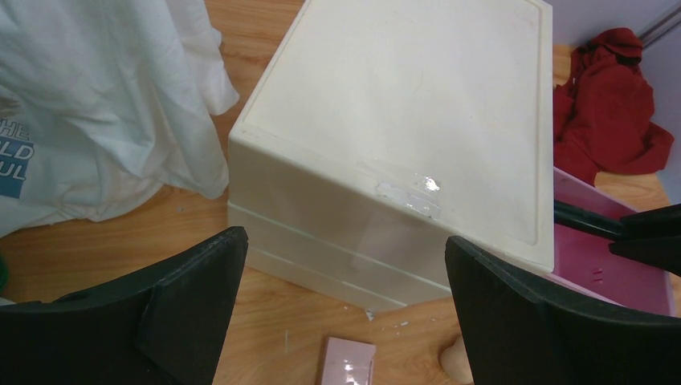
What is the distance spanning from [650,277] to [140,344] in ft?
0.882

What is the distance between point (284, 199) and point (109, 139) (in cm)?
11.2

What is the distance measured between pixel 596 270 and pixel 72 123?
34.8 centimetres

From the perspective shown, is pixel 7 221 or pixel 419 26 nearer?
pixel 419 26

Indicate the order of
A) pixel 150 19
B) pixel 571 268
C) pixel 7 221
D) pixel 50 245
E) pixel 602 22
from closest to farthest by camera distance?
pixel 150 19
pixel 571 268
pixel 7 221
pixel 50 245
pixel 602 22

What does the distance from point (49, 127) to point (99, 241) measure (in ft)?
0.364

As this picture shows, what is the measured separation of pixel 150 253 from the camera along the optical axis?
338 mm

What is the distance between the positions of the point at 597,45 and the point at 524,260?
0.743 metres

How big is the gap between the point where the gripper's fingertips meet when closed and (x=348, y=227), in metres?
0.046

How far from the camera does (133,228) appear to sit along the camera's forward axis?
34.1cm

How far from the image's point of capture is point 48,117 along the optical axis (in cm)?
27.2

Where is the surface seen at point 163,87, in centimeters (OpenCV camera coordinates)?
(-8.3, -4.9, 15.6)

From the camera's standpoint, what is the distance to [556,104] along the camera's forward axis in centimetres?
60.7

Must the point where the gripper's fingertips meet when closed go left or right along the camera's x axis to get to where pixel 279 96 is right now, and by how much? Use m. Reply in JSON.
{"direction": "left", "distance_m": 0.031}

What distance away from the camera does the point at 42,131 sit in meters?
0.285

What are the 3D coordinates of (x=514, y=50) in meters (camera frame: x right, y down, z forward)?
(0.118, -0.102, 0.241)

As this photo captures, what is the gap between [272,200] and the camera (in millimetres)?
193

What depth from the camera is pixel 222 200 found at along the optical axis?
380mm

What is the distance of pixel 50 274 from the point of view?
0.306 meters

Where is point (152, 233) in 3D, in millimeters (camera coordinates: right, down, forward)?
(-195, 37, 345)

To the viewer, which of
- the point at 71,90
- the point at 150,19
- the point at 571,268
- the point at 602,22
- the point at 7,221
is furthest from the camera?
the point at 602,22

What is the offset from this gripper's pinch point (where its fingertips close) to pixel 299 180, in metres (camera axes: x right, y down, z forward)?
(-0.021, -0.026, 0.015)

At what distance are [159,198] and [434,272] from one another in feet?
0.954

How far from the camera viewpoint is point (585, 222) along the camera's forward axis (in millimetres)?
209

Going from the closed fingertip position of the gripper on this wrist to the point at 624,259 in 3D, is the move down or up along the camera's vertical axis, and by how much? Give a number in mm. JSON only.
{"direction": "down", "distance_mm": 24}

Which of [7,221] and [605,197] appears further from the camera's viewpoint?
[7,221]

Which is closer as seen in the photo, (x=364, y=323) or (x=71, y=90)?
(x=71, y=90)
